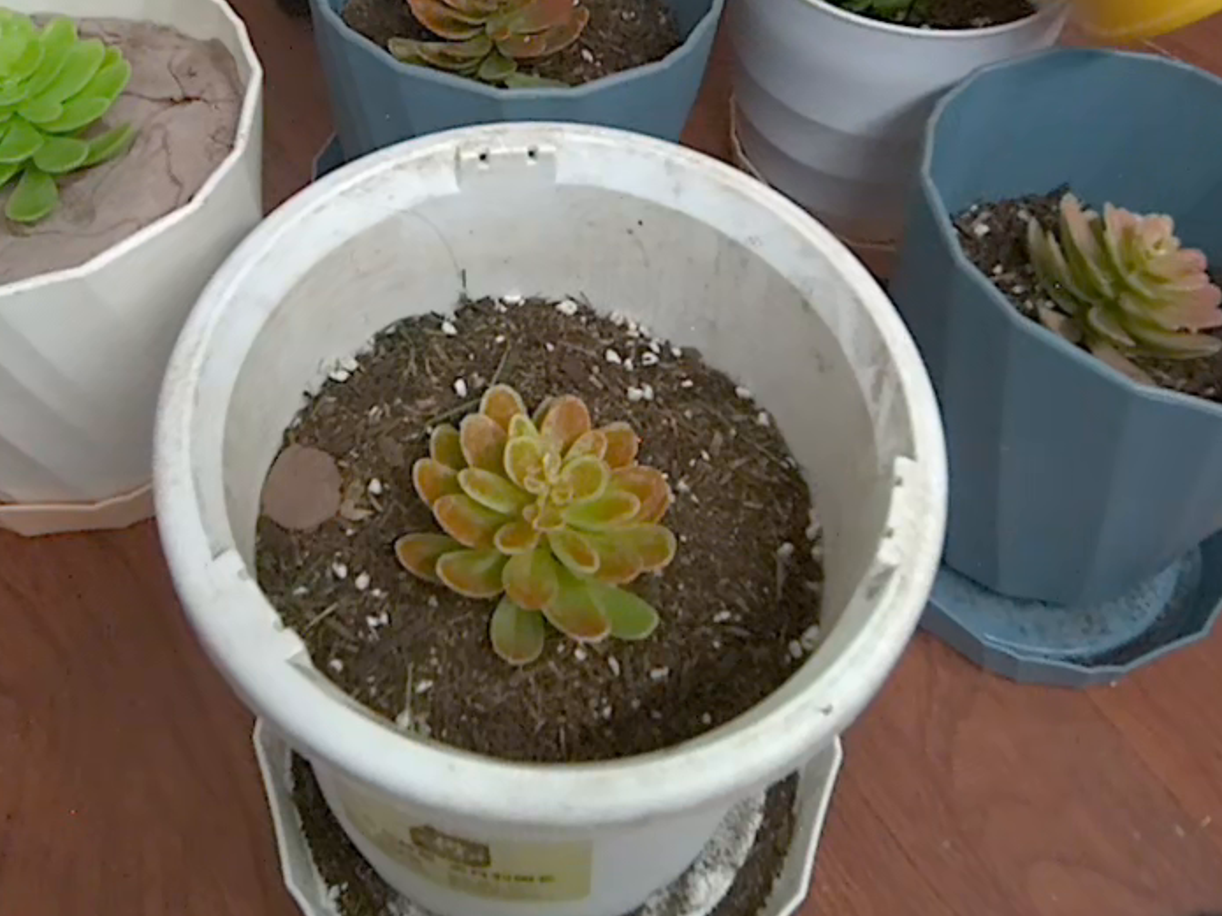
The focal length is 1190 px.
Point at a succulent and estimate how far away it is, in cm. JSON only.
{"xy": [545, 505], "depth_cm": 26.4}
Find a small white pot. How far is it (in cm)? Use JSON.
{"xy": [616, 220], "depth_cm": 31.4}
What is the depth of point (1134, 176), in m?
0.399
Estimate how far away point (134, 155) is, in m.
0.340
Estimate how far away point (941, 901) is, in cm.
33.1
